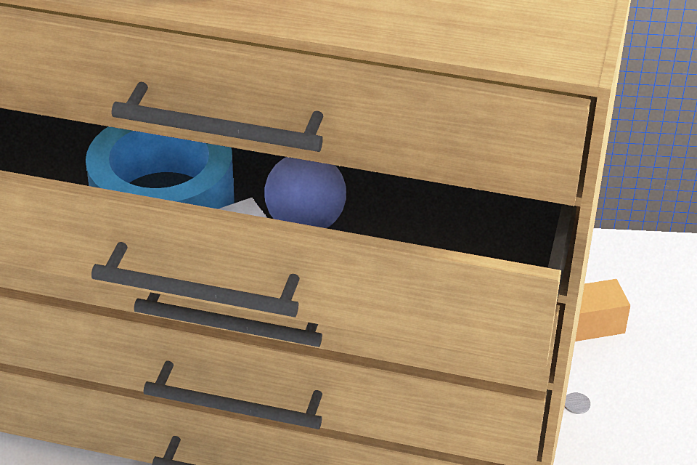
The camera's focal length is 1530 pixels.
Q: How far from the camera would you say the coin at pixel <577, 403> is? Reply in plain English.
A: Along the camera's viewing axis, the coin at pixel <577, 403> is 4.7 ft out.
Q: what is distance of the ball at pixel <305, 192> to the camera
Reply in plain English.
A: In camera coordinates, the ball at pixel <305, 192> has a depth of 3.7 ft.
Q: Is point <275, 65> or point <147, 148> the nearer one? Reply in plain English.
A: Between point <147, 148> and point <275, 65>, the nearer to the camera turns out to be point <275, 65>.
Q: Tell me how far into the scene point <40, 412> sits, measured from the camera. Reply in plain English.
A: From the viewpoint of this photo, point <40, 412> is 4.5 ft away.
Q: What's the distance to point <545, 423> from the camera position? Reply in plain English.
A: The camera is separated from point <545, 423> by 4.2 ft.
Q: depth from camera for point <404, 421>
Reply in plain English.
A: The picture puts point <404, 421> at a depth of 4.1 ft.
